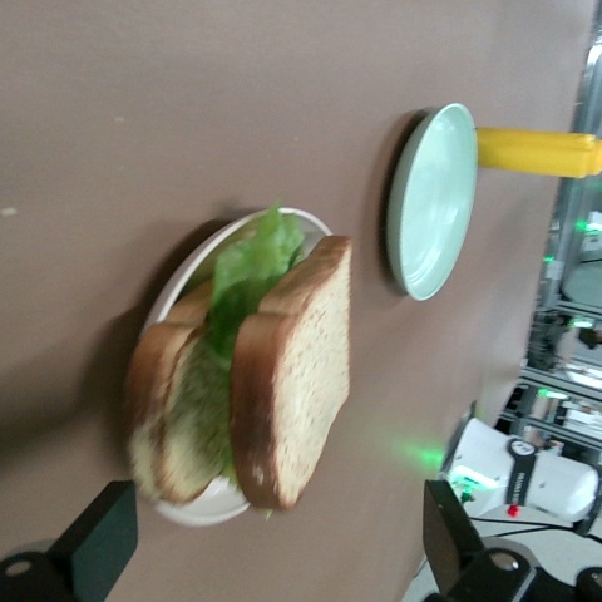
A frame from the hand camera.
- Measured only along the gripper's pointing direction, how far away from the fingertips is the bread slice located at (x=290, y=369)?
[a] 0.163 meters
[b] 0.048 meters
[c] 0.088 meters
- [b] 0.048 meters
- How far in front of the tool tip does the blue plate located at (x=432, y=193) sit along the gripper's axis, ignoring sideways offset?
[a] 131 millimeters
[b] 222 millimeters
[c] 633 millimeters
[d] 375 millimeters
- [d] 375 millimeters
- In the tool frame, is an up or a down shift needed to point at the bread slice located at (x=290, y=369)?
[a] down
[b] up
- [b] up
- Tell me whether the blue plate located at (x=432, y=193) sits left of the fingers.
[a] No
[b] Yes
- [a] No
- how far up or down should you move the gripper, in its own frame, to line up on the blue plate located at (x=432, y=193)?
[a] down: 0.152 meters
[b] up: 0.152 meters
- [b] up: 0.152 meters
